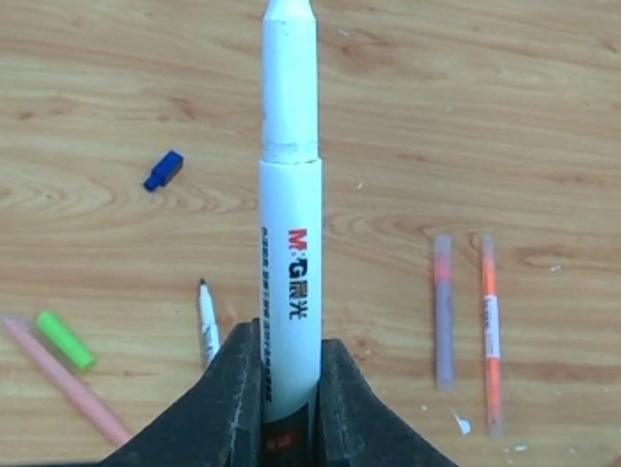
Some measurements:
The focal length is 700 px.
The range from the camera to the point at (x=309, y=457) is 11.7 cm.
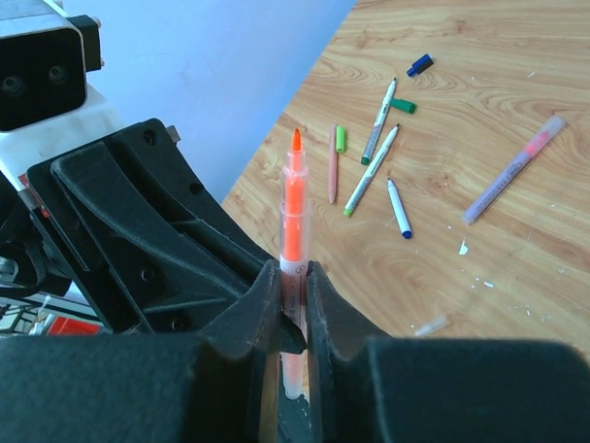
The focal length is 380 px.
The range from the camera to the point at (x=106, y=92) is 64.0 cm.
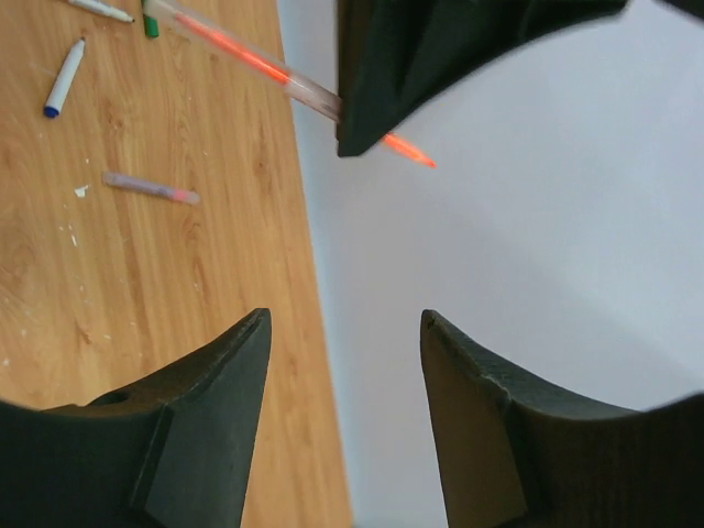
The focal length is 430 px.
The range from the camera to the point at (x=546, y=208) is 70.7 cm.
